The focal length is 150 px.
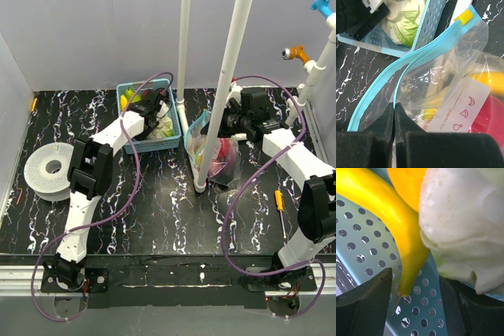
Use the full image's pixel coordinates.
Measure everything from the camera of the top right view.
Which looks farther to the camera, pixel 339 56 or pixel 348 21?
pixel 339 56

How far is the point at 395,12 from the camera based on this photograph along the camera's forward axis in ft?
0.89

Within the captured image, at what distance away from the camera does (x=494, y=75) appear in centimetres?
24.0

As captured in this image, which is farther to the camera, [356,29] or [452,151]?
[356,29]

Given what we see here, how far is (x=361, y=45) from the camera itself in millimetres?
298

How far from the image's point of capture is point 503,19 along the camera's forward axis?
279 mm

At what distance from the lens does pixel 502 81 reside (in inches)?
9.33

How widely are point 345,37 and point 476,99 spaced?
1.016 feet

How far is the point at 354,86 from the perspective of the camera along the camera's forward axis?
405 millimetres

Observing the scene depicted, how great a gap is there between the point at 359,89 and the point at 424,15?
25.9 centimetres

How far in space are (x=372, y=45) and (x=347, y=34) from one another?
106 mm

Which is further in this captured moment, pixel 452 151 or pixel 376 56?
pixel 376 56

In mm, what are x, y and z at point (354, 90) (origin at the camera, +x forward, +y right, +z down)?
(405, -185, 17)

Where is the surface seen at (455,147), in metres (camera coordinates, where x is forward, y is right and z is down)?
(0.033, 0.007, 0.013)

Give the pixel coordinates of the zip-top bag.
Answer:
(461, 49)

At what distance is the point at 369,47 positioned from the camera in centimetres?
28.2

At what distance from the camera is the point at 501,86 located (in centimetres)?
23.5

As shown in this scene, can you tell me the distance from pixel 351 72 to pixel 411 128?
0.39 metres
